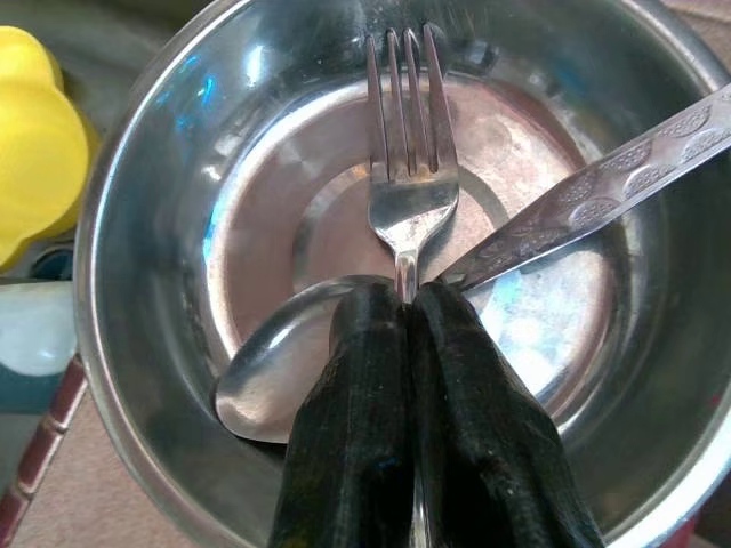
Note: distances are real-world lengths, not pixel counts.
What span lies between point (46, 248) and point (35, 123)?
80mm

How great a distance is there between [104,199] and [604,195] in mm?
125

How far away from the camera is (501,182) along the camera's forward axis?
0.445 ft

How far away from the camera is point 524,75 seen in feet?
0.446

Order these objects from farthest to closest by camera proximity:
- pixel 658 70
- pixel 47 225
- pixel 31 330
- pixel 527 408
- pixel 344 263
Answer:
pixel 47 225 > pixel 31 330 > pixel 344 263 > pixel 658 70 > pixel 527 408

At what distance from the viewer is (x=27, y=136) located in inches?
11.58

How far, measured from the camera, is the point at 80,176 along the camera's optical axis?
0.289 m

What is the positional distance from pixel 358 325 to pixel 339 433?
0.079 feet

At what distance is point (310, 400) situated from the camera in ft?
0.224

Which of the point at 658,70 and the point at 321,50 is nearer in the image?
the point at 658,70

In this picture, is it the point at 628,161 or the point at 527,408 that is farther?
the point at 628,161

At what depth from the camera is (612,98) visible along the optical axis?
121 millimetres

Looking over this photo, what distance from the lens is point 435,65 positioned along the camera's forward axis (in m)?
0.138

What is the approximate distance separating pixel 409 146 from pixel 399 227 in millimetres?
26

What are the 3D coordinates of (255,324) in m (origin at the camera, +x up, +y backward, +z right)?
(-0.016, -0.138, -0.034)

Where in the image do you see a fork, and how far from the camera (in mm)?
(408,171), 135 mm

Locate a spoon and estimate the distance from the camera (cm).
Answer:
[268, 383], 12.2 cm

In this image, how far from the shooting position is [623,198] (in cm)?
11.0

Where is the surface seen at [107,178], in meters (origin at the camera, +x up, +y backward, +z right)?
(0.024, -0.116, -0.066)
